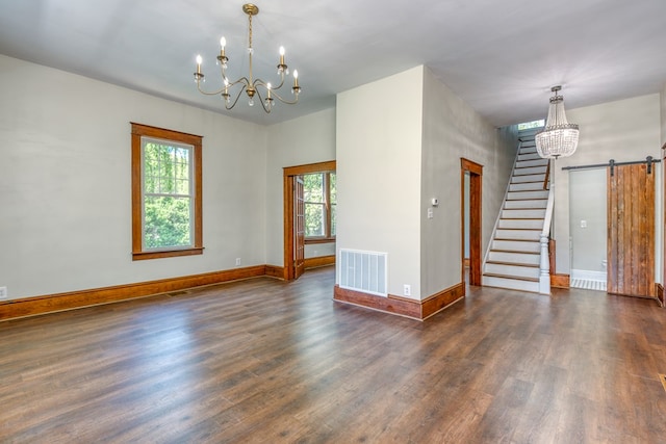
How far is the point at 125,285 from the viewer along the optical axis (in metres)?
4.70

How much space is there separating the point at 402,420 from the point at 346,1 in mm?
3100

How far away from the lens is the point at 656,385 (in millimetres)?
2377

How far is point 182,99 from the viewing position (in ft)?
16.7

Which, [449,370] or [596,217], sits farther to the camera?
[596,217]

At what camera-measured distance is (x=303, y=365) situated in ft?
8.84

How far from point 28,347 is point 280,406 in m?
2.62

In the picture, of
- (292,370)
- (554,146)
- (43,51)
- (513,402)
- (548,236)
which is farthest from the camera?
(548,236)

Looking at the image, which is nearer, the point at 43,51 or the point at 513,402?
the point at 513,402

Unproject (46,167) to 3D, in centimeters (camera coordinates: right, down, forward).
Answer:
(-354, -67, 403)

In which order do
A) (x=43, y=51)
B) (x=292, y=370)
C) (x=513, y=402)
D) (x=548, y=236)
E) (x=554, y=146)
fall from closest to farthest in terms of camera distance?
(x=513, y=402), (x=292, y=370), (x=43, y=51), (x=554, y=146), (x=548, y=236)

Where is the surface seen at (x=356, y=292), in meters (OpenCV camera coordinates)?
(0.32, 0.97, 4.49)

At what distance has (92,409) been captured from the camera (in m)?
2.09

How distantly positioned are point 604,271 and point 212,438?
7.09 m

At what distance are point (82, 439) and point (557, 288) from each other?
632cm

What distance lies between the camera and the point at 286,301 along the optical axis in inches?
186

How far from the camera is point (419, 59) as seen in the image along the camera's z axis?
12.0ft

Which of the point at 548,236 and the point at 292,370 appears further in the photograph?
the point at 548,236

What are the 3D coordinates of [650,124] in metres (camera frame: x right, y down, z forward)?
(4.68, -1.44, 4.79)

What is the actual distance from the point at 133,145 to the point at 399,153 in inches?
150

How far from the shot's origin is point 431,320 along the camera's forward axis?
3830 mm

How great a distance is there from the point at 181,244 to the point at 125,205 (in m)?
1.06

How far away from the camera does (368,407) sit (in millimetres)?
2117
